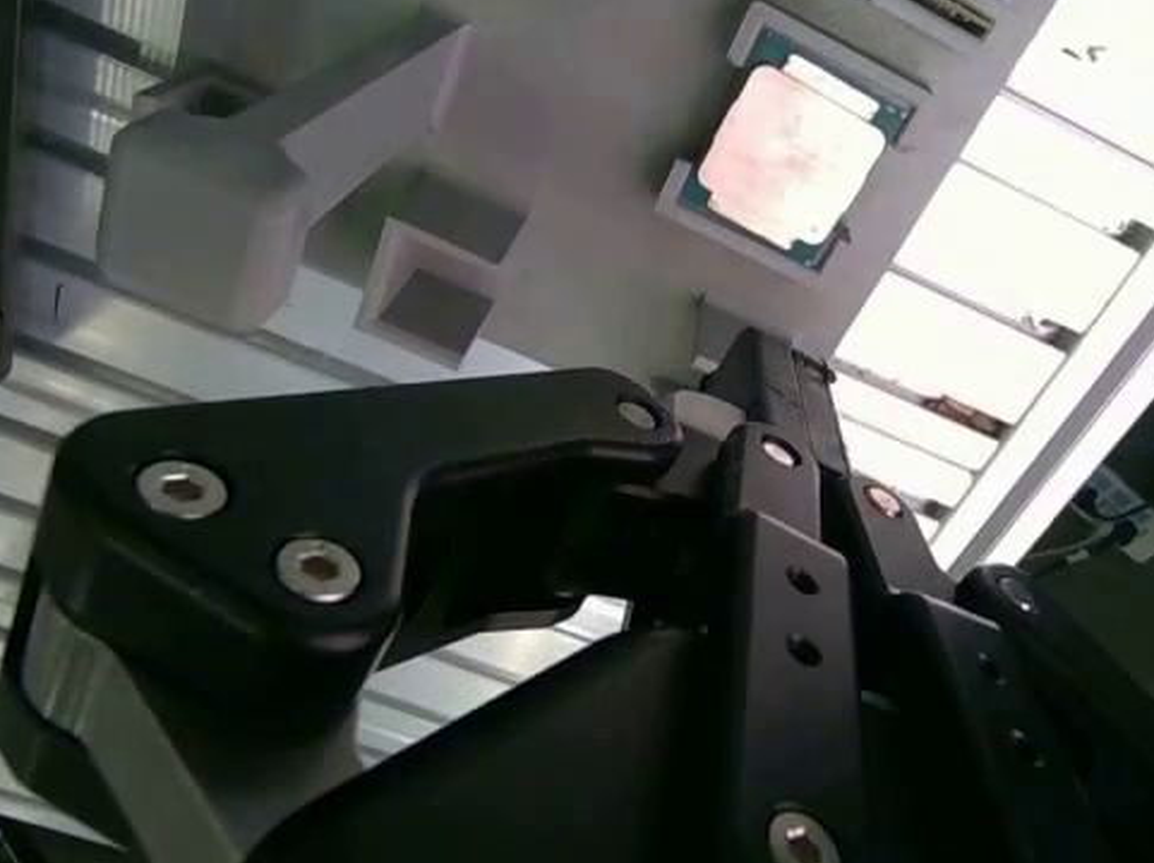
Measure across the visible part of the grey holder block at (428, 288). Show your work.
Real size ≈ 5.2 cm
Opposite edges: (407, 347), (466, 190)
Apparent size = sqrt((466 - 407)^2 + (347 - 190)^2) = 168 px
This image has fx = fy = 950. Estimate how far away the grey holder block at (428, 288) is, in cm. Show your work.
Depth = focal length * real size / apparent size = 950 * 5.2 / 168 = 29.4 cm
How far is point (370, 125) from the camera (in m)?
0.215
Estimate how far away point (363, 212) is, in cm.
29.9
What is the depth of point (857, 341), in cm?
31.9
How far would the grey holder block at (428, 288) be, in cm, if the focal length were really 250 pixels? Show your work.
Depth = focal length * real size / apparent size = 250 * 5.2 / 168 = 7.7 cm
